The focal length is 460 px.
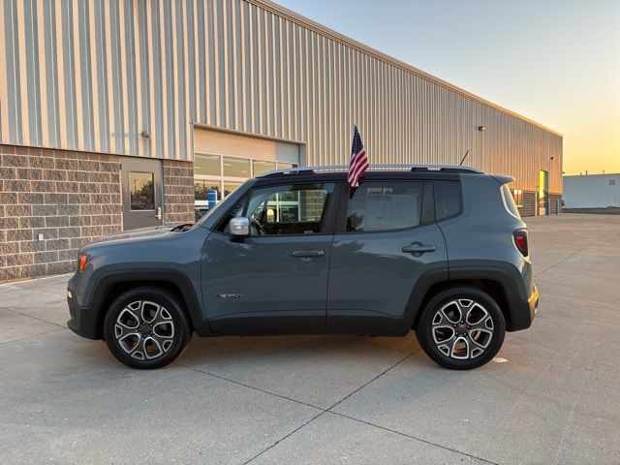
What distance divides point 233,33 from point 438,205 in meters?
10.4

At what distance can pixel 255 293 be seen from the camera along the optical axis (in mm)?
4168

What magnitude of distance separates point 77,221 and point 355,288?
7959 millimetres

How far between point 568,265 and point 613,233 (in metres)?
11.9

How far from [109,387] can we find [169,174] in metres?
8.30

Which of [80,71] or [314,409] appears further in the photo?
[80,71]

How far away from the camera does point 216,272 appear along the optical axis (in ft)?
13.6

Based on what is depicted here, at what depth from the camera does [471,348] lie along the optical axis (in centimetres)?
420

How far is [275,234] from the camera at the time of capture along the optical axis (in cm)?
425

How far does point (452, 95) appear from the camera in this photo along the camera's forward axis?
2477 centimetres

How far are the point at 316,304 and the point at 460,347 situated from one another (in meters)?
1.40

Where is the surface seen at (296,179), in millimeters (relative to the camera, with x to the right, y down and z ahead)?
(-124, -500, 4406)

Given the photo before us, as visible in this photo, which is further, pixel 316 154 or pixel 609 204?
pixel 609 204

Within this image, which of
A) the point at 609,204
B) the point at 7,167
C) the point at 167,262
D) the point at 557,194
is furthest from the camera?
the point at 609,204

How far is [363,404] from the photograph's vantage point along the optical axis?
11.7 feet

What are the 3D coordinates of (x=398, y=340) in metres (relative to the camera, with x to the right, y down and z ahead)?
(0.97, 1.18, 5.07)

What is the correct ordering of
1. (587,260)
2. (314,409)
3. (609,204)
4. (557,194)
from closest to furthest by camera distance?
(314,409), (587,260), (557,194), (609,204)

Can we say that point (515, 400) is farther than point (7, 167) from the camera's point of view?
No

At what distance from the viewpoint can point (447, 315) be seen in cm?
422

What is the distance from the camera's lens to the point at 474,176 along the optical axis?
14.3ft

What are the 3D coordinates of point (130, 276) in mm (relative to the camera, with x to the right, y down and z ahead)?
(-1605, 394, 4152)

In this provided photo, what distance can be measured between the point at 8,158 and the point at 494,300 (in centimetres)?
896

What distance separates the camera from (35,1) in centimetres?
891
